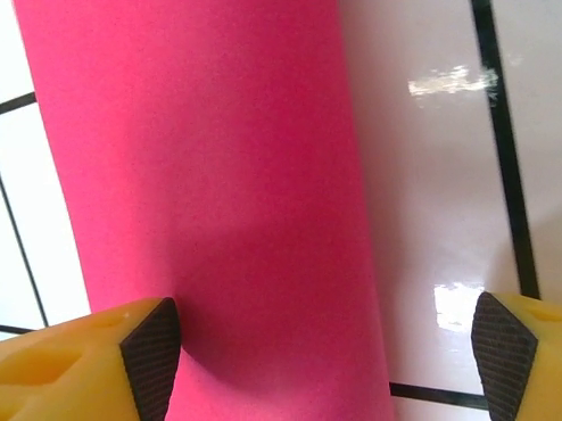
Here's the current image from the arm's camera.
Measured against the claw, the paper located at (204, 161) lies left.
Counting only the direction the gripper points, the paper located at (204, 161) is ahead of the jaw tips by 1.1 centimetres.
